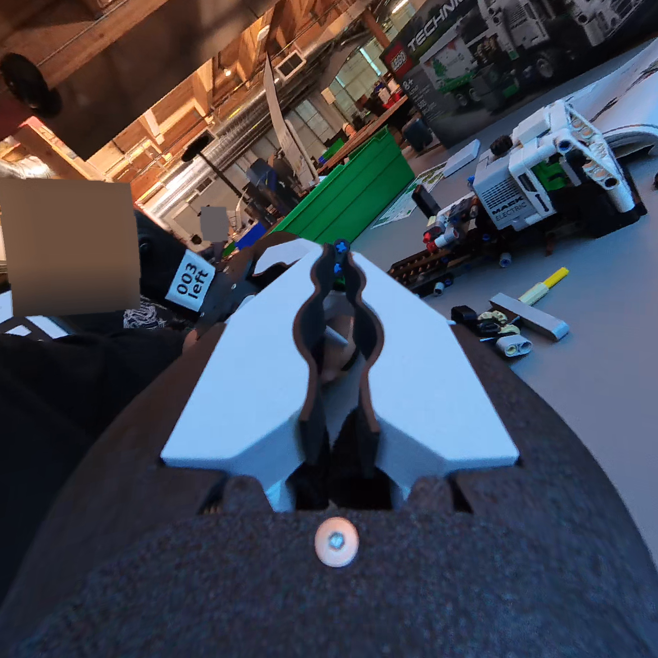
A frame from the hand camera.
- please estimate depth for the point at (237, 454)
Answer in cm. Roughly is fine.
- about 7 cm
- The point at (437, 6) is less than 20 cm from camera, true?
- no
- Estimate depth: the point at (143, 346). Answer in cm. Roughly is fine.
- about 41 cm
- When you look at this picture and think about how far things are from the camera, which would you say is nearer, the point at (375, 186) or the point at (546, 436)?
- the point at (546, 436)
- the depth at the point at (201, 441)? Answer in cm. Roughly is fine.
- about 7 cm
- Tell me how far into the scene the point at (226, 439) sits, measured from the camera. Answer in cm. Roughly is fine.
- about 7 cm
